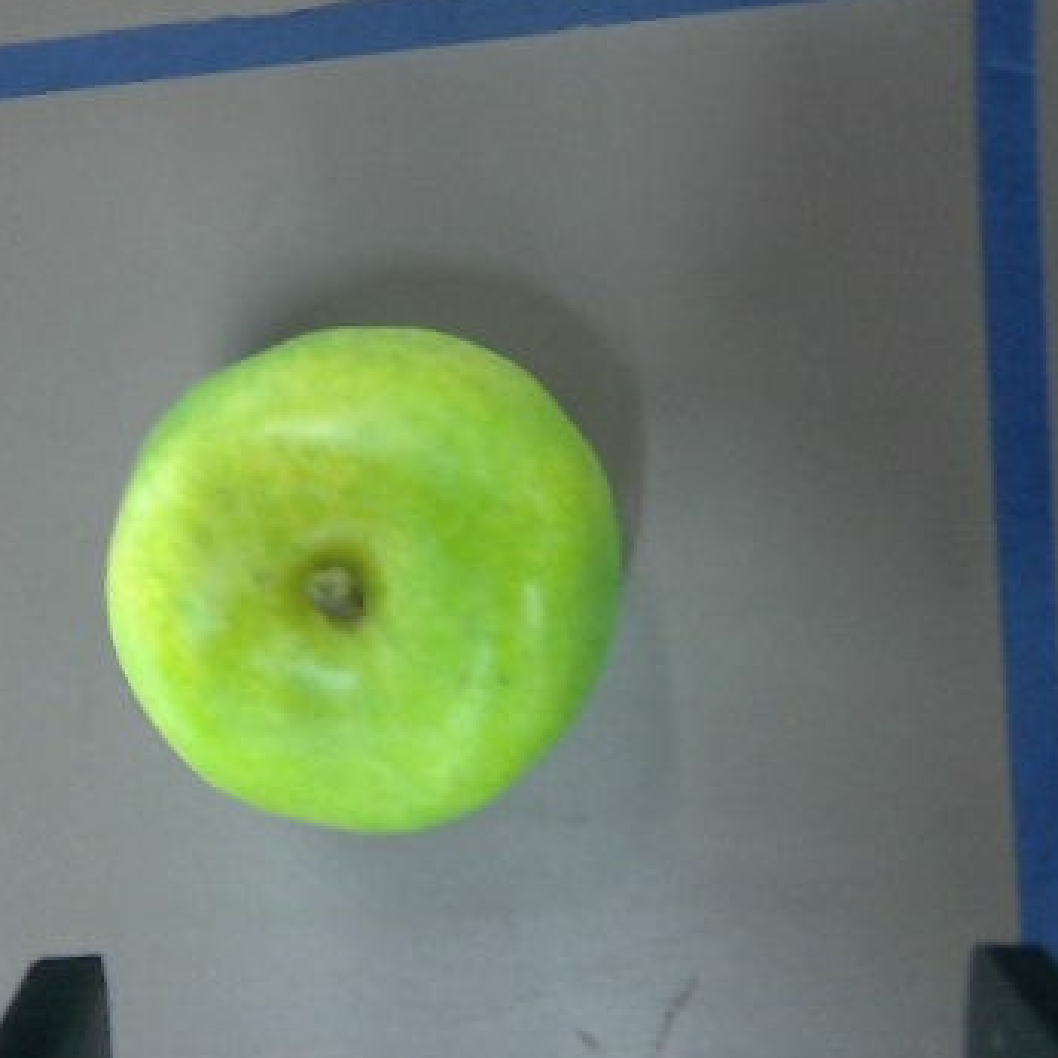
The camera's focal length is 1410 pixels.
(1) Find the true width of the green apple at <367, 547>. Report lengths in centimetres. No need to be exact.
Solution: ~8 cm
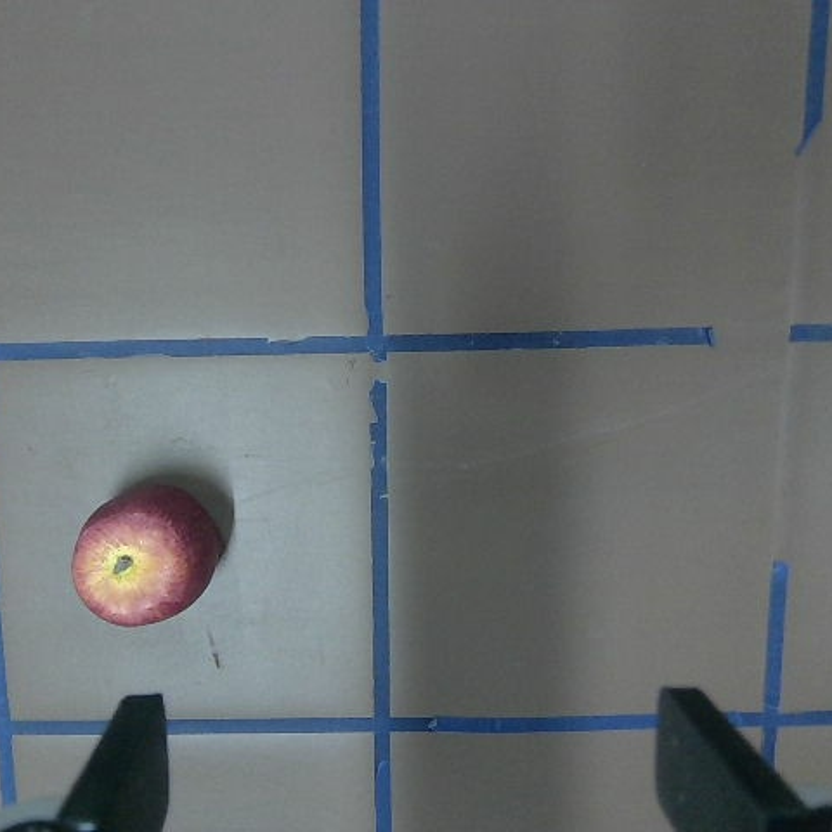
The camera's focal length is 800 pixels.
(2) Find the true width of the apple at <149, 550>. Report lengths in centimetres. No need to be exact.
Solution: ~8 cm
